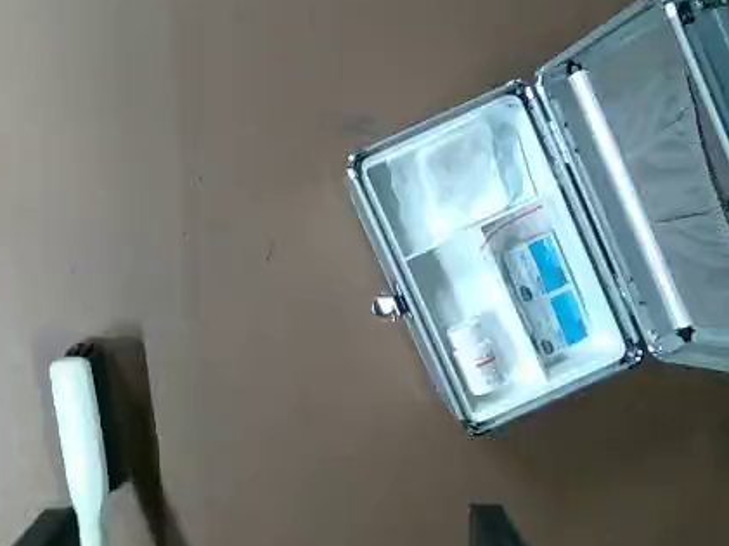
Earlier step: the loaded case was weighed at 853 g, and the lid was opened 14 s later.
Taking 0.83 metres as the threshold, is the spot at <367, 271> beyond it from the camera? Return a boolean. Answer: False
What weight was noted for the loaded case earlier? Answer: 853 g
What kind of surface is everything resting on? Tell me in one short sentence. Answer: Everything is resting on a plain, flat brown surface.
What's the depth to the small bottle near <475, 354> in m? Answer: 0.559 metres.
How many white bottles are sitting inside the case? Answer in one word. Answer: One
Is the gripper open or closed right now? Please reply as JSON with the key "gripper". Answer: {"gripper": "open"}
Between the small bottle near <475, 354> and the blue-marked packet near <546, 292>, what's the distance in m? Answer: 0.082 metres.
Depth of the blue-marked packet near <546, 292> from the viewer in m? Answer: 0.575 metres.
